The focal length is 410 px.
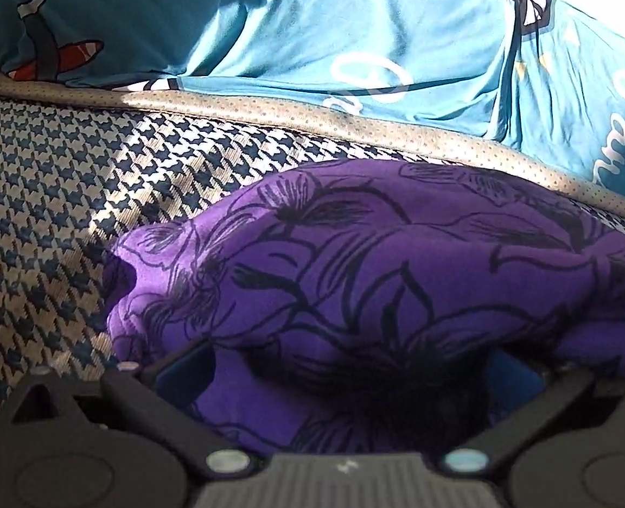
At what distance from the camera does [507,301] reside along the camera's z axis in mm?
95

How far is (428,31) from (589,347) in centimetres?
32.8

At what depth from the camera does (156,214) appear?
0.897 ft

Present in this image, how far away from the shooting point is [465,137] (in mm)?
356

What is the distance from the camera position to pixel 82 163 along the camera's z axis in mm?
297

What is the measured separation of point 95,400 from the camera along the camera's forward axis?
0.269 ft

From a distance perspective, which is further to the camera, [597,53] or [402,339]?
[597,53]

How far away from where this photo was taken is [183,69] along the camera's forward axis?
14.43 inches

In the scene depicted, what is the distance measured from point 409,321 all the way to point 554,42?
36.5 cm

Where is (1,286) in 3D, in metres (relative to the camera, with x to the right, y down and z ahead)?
(-0.220, 0.023, 0.221)

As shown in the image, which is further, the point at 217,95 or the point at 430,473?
the point at 217,95

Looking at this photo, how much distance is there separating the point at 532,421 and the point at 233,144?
0.31 meters

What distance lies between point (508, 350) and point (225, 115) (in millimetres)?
320

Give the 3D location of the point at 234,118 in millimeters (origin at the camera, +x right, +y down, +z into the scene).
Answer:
(-72, -122, 349)

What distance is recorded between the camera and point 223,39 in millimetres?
342

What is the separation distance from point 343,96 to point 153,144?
18.1 cm

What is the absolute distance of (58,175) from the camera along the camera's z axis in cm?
28.5

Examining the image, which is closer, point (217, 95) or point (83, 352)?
point (83, 352)

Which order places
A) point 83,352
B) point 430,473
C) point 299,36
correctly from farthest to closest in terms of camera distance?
1. point 299,36
2. point 83,352
3. point 430,473

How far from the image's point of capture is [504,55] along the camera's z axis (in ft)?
1.02

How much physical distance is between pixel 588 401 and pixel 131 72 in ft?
1.47

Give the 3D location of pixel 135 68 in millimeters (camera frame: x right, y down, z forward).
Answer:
(-188, -190, 362)

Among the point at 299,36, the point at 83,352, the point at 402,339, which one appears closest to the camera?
the point at 402,339
